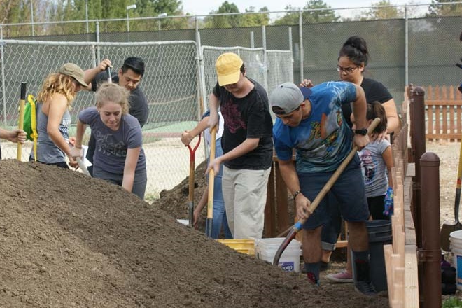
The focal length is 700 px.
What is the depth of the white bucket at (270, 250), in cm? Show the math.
Opposite edges: (255, 253), (301, 253)
Real size ≈ 32.1 cm
Size in the image = 301 − 255 = 46 px
Depth = focal length × real size ÷ size in the image = 700 × 32.1 ÷ 46 = 488.5 cm
